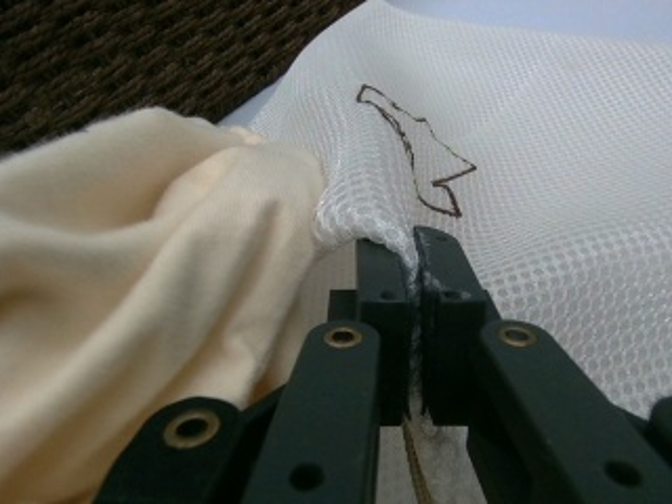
Query: Depth-wise, which is further back, the spot at pixel (502,383) or the spot at pixel (418,72)?
Result: the spot at pixel (418,72)
Query: Compute the depth of the spot at pixel (496,211) in camera coordinates. [centimetres]
Result: 19.1 cm
Query: In this picture, how far from the camera is the spot at pixel (416,246) (centimetres)?
Result: 10.1 cm
Query: the spot at pixel (553,391) vs the spot at pixel (263,49), which is further away
Result: the spot at pixel (263,49)
Query: Next, the distance between the spot at pixel (553,391) and the spot at pixel (416,246). [centimetres]
Result: 4.8 cm
Query: depth of the spot at pixel (614,148)
[centimetres]
Result: 19.7 cm
Query: how far away is the spot at pixel (263,49) from the spot at pixel (496,211)
[centimetres]
Result: 22.0 cm
